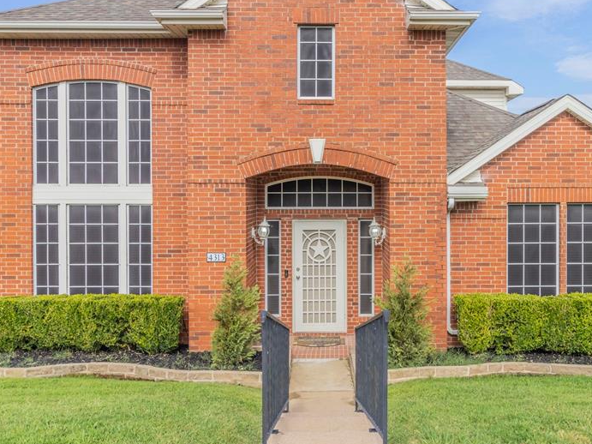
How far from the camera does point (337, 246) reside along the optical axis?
9784 millimetres

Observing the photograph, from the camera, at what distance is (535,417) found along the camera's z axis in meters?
5.36

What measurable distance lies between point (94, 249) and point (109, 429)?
5.02 metres

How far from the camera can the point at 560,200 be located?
27.7ft

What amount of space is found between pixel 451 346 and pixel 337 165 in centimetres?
391

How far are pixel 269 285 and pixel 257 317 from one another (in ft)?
5.01

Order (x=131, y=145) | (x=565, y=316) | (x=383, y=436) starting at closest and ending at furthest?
(x=383, y=436) < (x=565, y=316) < (x=131, y=145)

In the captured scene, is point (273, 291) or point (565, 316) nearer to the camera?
point (565, 316)

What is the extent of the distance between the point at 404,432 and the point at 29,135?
28.0ft

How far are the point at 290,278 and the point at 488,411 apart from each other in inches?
197

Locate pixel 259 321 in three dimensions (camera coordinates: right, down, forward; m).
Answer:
(-0.62, 1.72, 8.42)

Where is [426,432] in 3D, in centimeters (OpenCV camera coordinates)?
(144, 231, 521)

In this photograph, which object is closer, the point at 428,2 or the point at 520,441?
the point at 520,441

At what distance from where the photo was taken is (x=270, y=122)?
28.0 feet

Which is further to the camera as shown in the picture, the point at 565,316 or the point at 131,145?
the point at 131,145

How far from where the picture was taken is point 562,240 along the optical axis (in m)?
8.50

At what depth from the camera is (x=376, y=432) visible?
5111 millimetres

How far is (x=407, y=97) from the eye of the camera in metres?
8.32

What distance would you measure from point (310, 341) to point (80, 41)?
7288 mm

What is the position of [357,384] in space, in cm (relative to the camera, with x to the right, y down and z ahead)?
(81, 209, 617)

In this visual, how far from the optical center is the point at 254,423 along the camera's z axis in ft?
18.5

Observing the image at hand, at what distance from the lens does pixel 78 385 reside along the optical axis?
293 inches

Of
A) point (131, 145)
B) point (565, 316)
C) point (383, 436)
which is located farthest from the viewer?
point (131, 145)
